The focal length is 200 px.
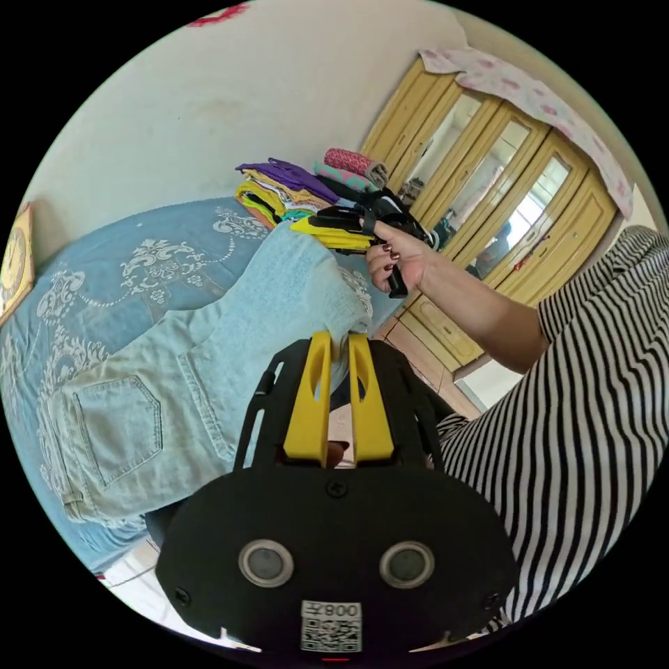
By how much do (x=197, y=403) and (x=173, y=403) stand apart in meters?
0.052

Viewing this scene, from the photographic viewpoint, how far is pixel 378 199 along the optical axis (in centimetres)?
88.2

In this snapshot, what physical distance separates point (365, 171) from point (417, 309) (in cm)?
126.3

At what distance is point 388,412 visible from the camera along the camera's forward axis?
0.074 meters

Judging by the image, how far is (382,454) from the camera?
0.201 ft

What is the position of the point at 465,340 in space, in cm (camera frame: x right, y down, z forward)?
(121.0, -0.5, 161.2)

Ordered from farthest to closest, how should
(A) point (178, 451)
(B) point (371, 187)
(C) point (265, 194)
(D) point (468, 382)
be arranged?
(D) point (468, 382) → (B) point (371, 187) → (C) point (265, 194) → (A) point (178, 451)

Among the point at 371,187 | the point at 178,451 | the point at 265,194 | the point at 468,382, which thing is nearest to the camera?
the point at 178,451

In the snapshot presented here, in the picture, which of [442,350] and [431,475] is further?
[442,350]

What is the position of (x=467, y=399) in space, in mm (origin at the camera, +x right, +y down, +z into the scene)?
(1379, 617, 1742)

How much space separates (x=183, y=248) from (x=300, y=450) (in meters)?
0.833

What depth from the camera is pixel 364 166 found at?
915 millimetres

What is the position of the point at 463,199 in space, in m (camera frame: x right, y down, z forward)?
(1.008, -1.125, 1.126)

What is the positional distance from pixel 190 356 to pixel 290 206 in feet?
2.373

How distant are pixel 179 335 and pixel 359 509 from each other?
0.505m

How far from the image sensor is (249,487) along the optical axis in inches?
1.79

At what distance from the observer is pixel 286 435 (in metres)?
0.067

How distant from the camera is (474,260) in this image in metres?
1.314

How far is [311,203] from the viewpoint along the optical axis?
2.534 feet

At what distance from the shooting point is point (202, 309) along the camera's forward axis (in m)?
0.436

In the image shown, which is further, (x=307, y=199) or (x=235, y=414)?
(x=307, y=199)

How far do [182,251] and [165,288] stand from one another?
0.201 meters
